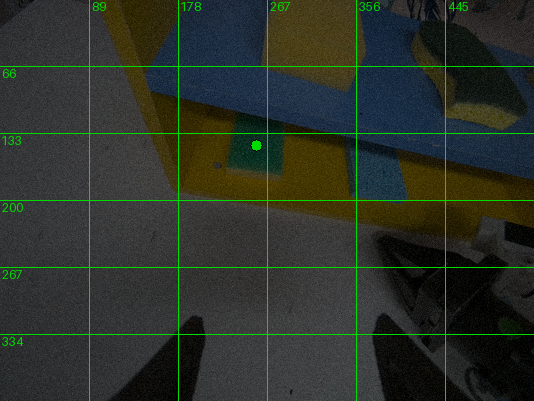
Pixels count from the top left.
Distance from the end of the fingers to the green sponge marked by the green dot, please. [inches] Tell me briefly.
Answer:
8.5 inches in a straight line.
